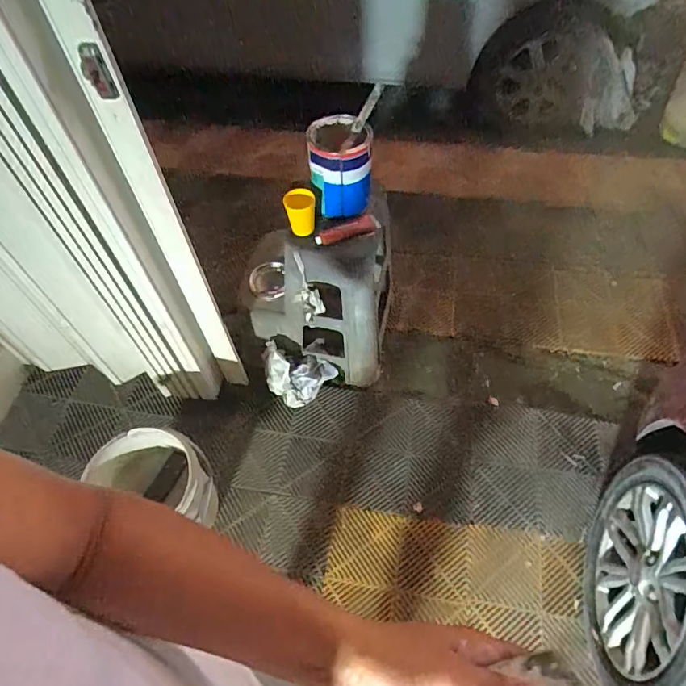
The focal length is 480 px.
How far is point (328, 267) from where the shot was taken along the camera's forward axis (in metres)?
1.316

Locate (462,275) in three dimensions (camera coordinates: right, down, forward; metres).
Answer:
(0.489, -0.275, 1.938)

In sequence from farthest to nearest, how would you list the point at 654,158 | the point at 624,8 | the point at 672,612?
the point at 654,158, the point at 624,8, the point at 672,612

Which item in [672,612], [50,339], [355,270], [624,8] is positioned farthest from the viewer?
[624,8]

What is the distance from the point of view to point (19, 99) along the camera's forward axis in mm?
737

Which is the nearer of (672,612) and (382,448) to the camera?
(672,612)

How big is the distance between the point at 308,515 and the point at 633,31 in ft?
8.022

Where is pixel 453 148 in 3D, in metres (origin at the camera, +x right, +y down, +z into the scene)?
(0.576, -1.019, 2.485)

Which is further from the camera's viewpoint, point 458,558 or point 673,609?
point 458,558

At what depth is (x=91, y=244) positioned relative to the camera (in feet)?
3.342

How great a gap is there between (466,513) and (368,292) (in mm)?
746

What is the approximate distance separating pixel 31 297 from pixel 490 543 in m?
1.478

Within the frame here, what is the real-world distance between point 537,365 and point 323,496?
0.934 metres

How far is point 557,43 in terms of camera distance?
210.4 cm

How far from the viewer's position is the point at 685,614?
899 mm

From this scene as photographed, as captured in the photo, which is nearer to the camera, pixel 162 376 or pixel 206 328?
pixel 206 328

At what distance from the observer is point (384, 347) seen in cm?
173.9

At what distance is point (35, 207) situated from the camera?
3.097ft

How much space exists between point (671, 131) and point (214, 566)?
2.746 metres

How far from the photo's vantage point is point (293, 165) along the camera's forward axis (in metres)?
1.964

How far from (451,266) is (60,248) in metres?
1.378

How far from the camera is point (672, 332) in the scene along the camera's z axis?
1.817m

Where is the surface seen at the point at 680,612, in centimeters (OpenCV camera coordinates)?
(65.7, 52.5, 92.5)
